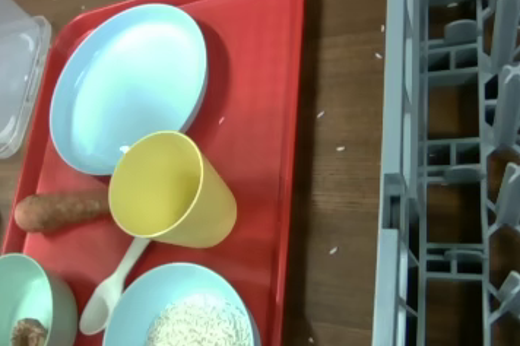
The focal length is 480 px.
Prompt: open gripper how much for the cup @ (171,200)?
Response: Roughly 0.08 meters.

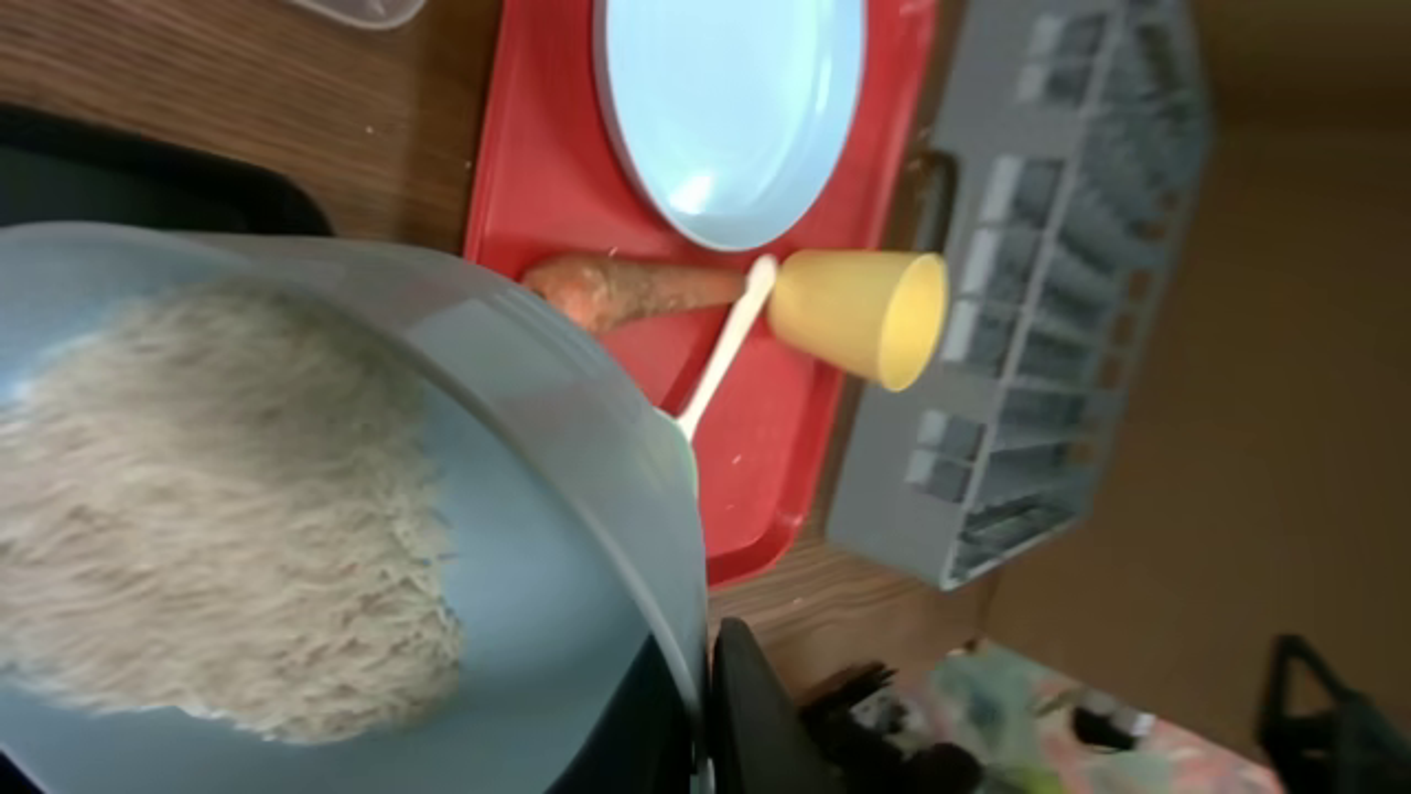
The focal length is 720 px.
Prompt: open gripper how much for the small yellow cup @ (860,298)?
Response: Roughly 0.07 meters.

